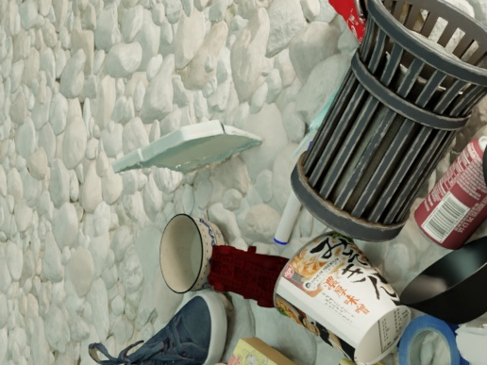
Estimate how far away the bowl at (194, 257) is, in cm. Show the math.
Edge pixels: (182, 213), (182, 293)
Real size ≈ 11.7 cm
Size in the image = 293 - 213 = 80 px
Focal length ≈ 870 px
Distance from the camera = focal length * real size / size in the image = 870 * 11.7 / 80 = 127.2 cm
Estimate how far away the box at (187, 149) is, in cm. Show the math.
Edge pixels: (115, 172), (244, 130)
Real size ≈ 19.0 cm
Size in the image = sqrt((244 - 115)^2 + (172 - 130)^2) = 136 px
Distance from the camera = focal length * real size / size in the image = 870 * 19.0 / 136 = 121.5 cm
